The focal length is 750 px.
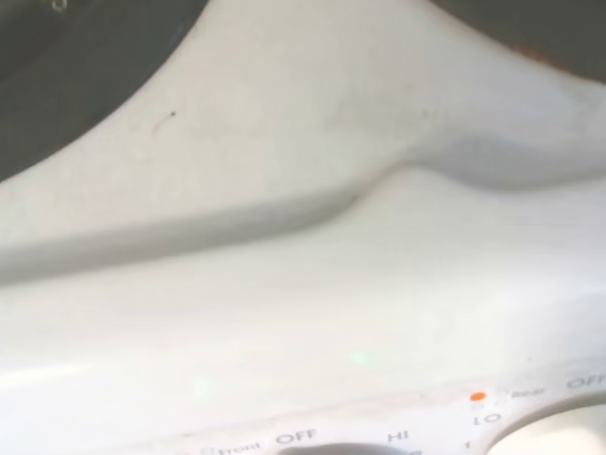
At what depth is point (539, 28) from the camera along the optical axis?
0.172m

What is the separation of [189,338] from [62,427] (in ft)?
0.113

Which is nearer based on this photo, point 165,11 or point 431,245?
point 431,245

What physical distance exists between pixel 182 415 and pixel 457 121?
88mm

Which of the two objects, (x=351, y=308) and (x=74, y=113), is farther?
(x=74, y=113)

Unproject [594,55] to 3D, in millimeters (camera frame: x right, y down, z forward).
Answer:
(66, -39, 170)

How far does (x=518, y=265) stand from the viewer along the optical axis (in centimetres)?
15.1

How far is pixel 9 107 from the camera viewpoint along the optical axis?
0.173 metres

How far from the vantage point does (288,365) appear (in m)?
0.156

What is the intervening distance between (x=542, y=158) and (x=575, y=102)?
0.016 m

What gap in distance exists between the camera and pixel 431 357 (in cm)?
15.9

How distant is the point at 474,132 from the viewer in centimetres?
16.9

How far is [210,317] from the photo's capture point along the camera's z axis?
152 mm

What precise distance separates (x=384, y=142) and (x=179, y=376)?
6.7 centimetres

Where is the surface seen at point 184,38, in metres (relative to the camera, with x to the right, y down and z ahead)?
(-0.027, -0.043, 0.177)

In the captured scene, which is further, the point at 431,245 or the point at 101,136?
the point at 101,136

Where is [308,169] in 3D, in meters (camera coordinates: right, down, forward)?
(0.001, -0.013, 0.168)

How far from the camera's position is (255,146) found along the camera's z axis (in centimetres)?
17.0

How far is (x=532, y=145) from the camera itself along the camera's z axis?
0.167 metres

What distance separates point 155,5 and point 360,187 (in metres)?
0.063

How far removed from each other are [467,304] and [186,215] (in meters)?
0.064
